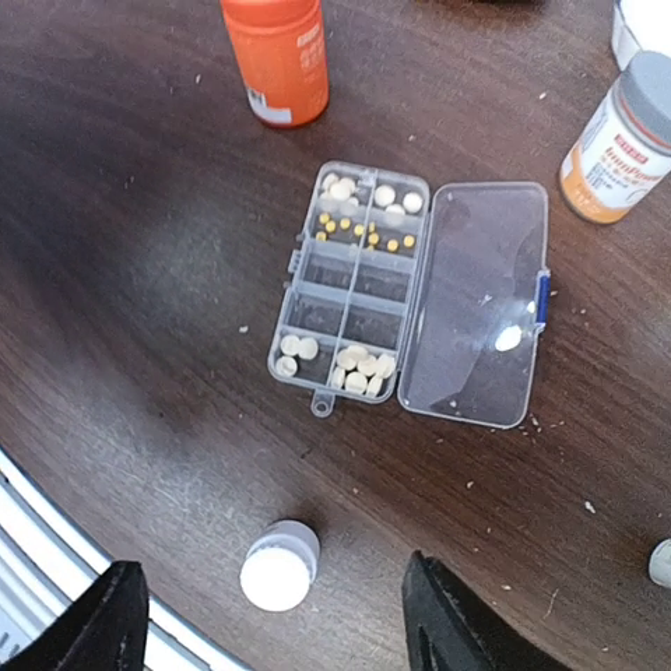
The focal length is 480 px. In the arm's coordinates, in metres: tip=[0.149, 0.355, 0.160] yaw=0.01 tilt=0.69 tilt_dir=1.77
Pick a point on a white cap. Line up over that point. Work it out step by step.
White cap: pixel (283, 558)
Spot straight below the gripper: (320, 509)
Gap right in the image ≈ -0.011 m
Gap up in the image ≈ -0.014 m
Image right, in the arm's axes = (cos(yaw), sin(yaw)) = (cos(0.01), sin(0.01)) = (1.000, 0.010)
Image up, in the arm's axes = (-sin(yaw), cos(yaw)) = (-0.010, 1.000)
Move = gap right × image right + gap up × image up = -0.011 × (1.000, 0.010) + (-0.014) × (-0.010, 1.000) = (-0.011, -0.014) m
New position = tip + move = (0.149, 0.355) + (-0.011, -0.014) = (0.138, 0.341) m
Distance to move = √((-0.011)² + (-0.014)²) = 0.018 m
Lined up before the move (within 0.02 m)? 0.018 < 0.02, so yes
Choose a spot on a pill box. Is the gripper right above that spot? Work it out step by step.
Pill box: pixel (450, 299)
Spot straight below the gripper: (320, 509)
Gap right in the image ≈ 0.074 m
Gap up in the image ≈ 0.103 m
Image right, in the arm's axes = (cos(yaw), sin(yaw)) = (cos(0.01), sin(0.01)) = (1.000, 0.010)
Image up, in the arm's axes = (-sin(yaw), cos(yaw)) = (-0.010, 1.000)
Move = gap right × image right + gap up × image up = 0.074 × (1.000, 0.010) + 0.103 × (-0.010, 1.000) = (0.073, 0.104) m
New position = tip + move = (0.149, 0.355) + (0.073, 0.104) = (0.222, 0.459) m
Distance to move = √(0.073² + 0.104²) = 0.127 m
Lined up (within 0.02 m)? 0.127 ≥ 0.02, so no
